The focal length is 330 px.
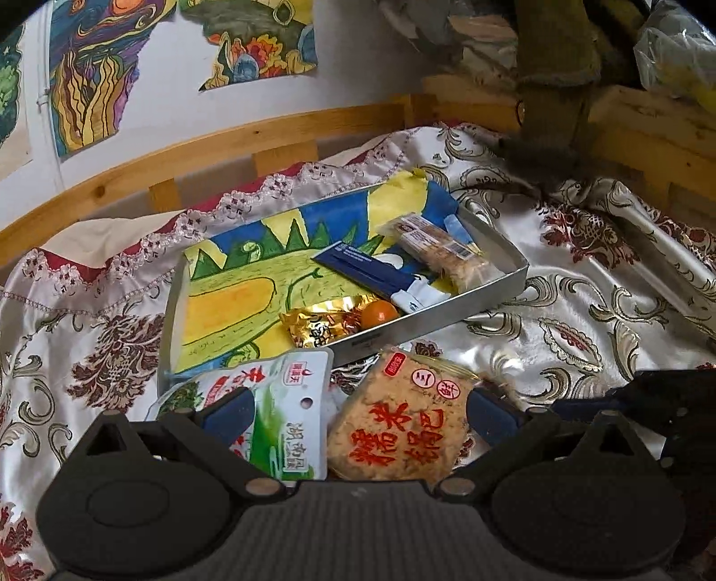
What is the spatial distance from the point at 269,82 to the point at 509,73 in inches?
16.60

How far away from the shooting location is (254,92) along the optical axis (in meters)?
0.493

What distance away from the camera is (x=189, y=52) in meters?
0.390

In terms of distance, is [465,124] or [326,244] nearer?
[326,244]

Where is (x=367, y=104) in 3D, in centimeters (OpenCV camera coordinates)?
(1.3, -44.1, 61.1)

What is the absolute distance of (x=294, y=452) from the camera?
16.7cm

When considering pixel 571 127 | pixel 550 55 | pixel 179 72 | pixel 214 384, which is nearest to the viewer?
pixel 214 384

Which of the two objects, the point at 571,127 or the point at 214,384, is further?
the point at 571,127

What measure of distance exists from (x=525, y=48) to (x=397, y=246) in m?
0.297

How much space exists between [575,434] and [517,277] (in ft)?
0.741

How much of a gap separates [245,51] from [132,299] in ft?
1.556

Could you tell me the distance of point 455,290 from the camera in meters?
0.306

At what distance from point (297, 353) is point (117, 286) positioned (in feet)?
1.219

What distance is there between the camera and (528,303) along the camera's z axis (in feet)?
1.007

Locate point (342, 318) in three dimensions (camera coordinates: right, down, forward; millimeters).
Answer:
(-17, 7, 292)

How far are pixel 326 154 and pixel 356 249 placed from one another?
11.62 inches

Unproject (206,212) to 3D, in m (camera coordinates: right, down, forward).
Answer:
(-0.218, -0.137, 0.415)

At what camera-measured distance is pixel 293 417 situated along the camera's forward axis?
177 millimetres

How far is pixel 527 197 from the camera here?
0.379 meters

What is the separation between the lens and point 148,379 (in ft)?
0.914

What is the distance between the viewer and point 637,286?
259 mm

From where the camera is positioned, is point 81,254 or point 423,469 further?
point 81,254

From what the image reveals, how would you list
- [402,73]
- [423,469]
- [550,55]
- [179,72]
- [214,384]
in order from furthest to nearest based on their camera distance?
[402,73] → [179,72] → [550,55] → [214,384] → [423,469]
